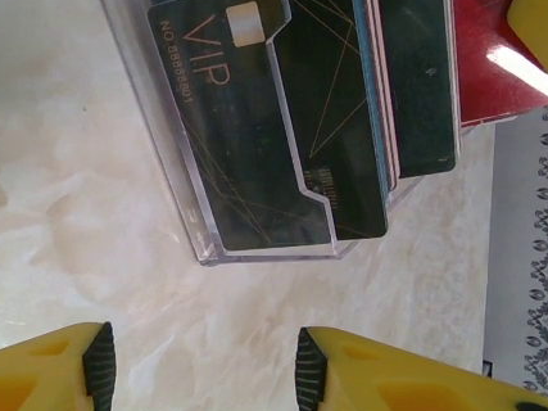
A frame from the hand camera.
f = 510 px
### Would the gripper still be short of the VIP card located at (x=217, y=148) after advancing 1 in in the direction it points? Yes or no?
Yes

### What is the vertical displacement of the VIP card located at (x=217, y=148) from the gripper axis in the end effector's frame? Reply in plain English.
In gripper coordinates, the vertical delta from the gripper's pointing axis to the VIP card located at (x=217, y=148) is 0.4 in up.

